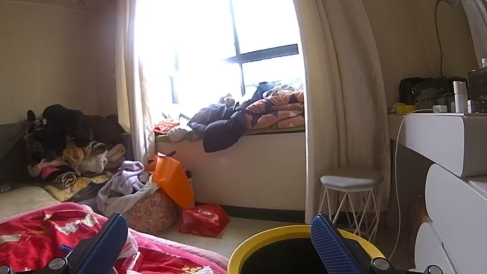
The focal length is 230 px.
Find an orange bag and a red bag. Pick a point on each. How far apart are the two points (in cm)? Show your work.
Orange bag: pixel (169, 175), depth ≈ 162.9 cm
Red bag: pixel (206, 219), depth ≈ 154.2 cm
Gap across the image ≈ 41.3 cm
Depth gap = 162.9 - 154.2 = 8.7 cm
Total distance = √(gap across the image² + depth gap²) = √(41.3² + 8.7²) = 42.2 cm
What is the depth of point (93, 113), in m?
2.536
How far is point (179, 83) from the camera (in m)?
2.650
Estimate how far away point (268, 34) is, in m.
2.063
